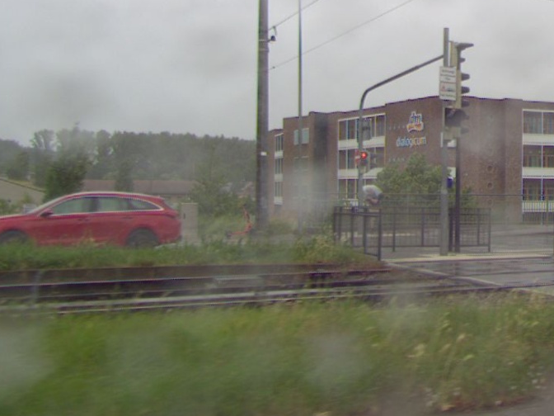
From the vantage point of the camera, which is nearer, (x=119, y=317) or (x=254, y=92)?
(x=119, y=317)

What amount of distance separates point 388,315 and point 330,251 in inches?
319

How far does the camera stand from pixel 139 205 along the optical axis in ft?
67.3

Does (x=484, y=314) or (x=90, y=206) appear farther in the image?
(x=90, y=206)

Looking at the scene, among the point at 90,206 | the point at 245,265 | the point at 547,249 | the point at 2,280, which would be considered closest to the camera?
the point at 2,280

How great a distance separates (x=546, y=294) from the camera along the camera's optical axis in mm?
7781

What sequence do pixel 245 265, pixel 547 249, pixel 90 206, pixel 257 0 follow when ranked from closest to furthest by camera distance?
pixel 245 265
pixel 547 249
pixel 90 206
pixel 257 0

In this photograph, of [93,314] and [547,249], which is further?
[547,249]

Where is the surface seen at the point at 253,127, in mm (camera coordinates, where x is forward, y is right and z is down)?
(32191, -796, -2979)

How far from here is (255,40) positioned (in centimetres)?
3197

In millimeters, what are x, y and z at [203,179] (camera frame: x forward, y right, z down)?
(54319, -4450, -1758)

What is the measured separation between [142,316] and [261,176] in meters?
26.1

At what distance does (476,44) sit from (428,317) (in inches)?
422

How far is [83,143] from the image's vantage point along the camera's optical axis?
41.6 metres

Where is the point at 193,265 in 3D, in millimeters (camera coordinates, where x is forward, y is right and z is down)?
(13452, -1231, 853)

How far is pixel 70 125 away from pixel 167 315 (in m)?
36.1

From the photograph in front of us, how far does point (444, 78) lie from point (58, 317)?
11.2 metres

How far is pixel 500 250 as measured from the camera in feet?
50.3

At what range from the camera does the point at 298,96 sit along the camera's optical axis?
32321 millimetres

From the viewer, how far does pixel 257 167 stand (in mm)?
32180

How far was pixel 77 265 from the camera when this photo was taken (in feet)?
42.9

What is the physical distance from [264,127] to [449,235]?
55.0ft

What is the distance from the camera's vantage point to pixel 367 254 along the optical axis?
46.0 ft
